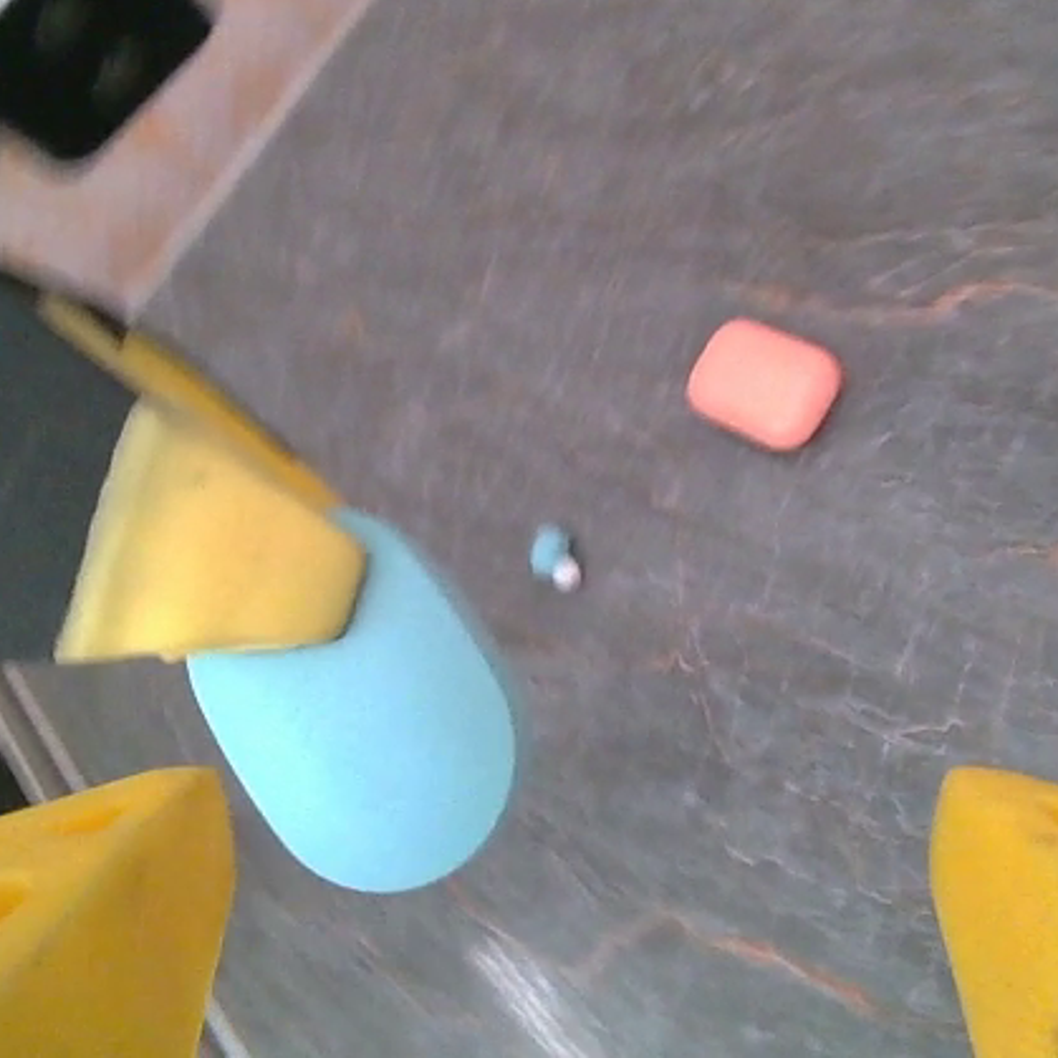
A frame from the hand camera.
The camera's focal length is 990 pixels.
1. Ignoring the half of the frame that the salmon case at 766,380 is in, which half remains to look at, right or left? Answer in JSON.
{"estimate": "left"}
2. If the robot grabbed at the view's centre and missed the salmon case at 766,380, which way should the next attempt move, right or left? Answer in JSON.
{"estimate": "right"}
